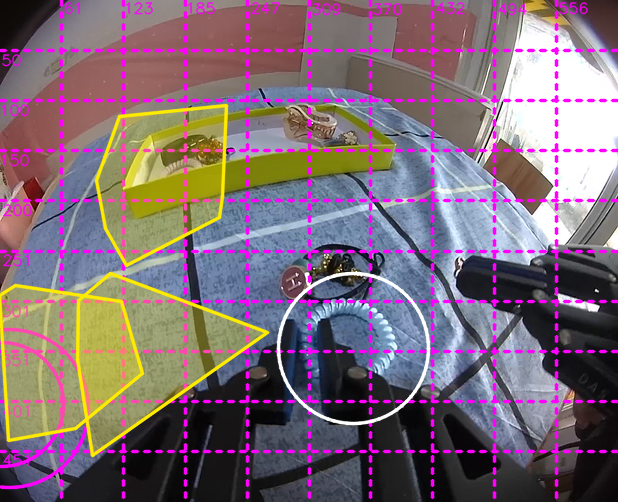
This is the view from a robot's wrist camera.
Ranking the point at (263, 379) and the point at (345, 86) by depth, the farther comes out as the point at (345, 86).
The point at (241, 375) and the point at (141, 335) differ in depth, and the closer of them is the point at (241, 375).
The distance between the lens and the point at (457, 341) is 5 inches.
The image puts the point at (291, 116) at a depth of 10 inches.
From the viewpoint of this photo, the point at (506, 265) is 4 inches away.
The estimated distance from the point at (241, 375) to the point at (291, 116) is 12 inches.
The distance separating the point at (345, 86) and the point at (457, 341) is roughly 63 inches.
